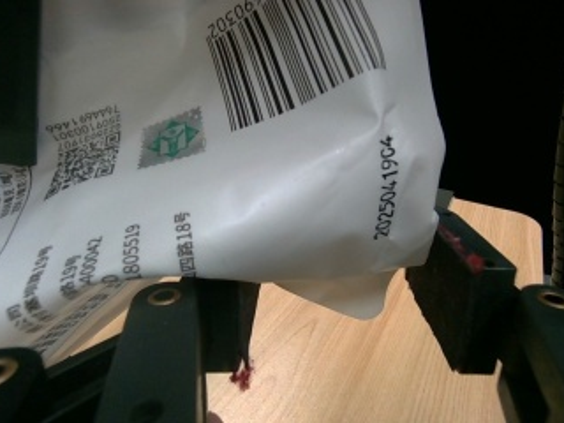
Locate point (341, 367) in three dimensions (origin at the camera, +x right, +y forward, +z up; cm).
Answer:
(3.3, 21.3, -8.8)

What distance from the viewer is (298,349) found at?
0.224m

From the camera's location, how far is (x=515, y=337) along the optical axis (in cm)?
6.8

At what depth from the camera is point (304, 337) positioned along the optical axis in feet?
0.762

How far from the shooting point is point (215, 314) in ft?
0.244

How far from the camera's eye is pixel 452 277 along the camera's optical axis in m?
0.076

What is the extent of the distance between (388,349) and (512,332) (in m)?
0.167

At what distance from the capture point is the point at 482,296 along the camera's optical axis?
0.227 ft

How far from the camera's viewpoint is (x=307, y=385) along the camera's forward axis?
0.204m

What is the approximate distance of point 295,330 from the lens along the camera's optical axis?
238 mm

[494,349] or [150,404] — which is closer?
[150,404]

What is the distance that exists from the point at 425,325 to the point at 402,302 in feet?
0.077

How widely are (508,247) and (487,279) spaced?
292mm

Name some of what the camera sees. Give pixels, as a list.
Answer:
- white printed plastic pouch (189, 159)

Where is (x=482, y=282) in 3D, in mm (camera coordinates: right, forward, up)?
(37, 68, -13)

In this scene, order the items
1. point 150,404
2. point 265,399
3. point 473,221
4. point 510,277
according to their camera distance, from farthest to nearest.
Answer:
point 473,221
point 265,399
point 510,277
point 150,404

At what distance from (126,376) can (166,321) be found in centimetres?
1.2

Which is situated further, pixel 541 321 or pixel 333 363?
pixel 333 363
